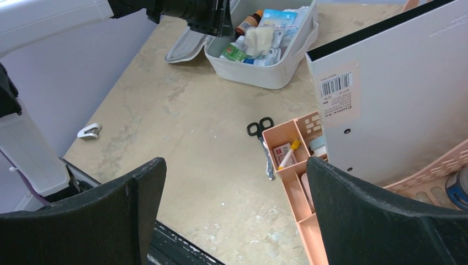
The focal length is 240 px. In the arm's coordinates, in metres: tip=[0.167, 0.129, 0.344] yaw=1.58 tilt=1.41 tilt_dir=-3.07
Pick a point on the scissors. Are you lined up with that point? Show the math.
Scissors: pixel (255, 128)
Where the gripper would land, going straight down: (299, 227)
Error right in the picture ~ -0.078 m
Error up in the picture ~ 0.227 m
Picture right, in the arm's axes = (cos(yaw), sin(yaw)) = (cos(1.58), sin(1.58)) = (-0.009, 1.000)
Picture up, in the arm's axes = (-sin(yaw), cos(yaw)) = (-1.000, -0.009)
Move = error right * picture right + error up * picture up = -0.078 * (-0.009, 1.000) + 0.227 * (-1.000, -0.009) = (-0.226, -0.080) m
New position = tip + move = (0.167, 0.129) + (-0.226, -0.080) = (-0.059, 0.049) m
Distance to move = sqrt((-0.226)**2 + (-0.080)**2) = 0.240 m
Lined up (within 0.02 m)? 0.240 >= 0.02, so no
